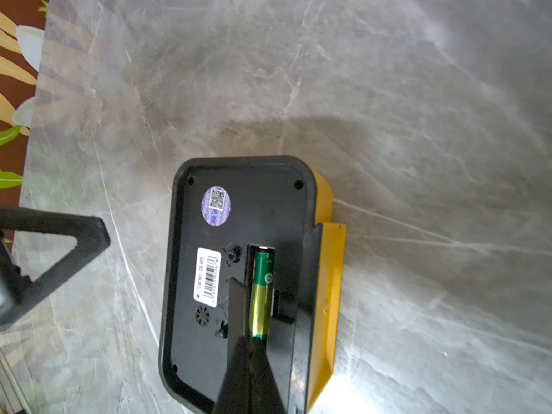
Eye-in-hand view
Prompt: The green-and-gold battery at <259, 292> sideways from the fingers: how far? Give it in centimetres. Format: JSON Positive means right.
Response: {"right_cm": 0.7}

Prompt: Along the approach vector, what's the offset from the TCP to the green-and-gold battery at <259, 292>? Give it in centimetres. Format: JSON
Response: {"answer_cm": 3.4}

